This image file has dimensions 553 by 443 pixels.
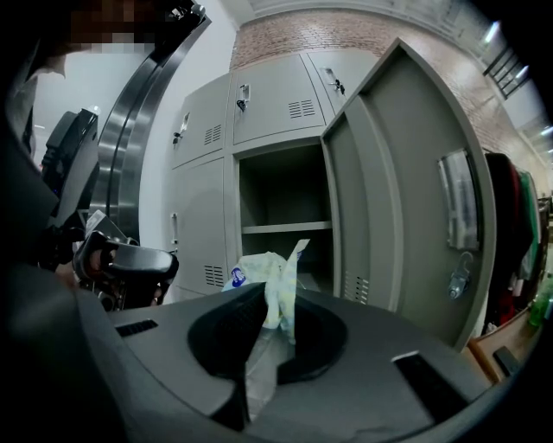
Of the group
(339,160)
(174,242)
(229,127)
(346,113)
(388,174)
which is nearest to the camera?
(388,174)

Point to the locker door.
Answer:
(406,200)

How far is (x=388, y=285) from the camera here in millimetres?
136

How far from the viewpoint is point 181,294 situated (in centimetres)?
39.3

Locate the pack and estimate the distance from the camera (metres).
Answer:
(263,271), 0.133 metres

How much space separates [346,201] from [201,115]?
23.30 inches

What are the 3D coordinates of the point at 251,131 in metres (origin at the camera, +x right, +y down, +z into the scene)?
(-0.067, -0.255, 0.331)

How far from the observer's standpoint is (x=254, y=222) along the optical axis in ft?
1.781

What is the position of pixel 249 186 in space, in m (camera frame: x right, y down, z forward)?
(-0.104, -0.133, 0.506)

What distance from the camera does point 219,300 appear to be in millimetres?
70

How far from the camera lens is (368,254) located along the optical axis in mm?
186

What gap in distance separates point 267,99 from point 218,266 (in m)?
0.527

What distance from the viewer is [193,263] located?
37.3 cm

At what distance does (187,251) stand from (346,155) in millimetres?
512

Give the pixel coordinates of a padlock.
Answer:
(457, 279)

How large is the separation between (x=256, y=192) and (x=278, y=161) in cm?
20.1

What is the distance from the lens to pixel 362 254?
0.666 ft

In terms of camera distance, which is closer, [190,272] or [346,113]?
[346,113]

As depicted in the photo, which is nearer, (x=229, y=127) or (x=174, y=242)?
(x=229, y=127)

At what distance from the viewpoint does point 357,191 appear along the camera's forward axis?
20.7 centimetres
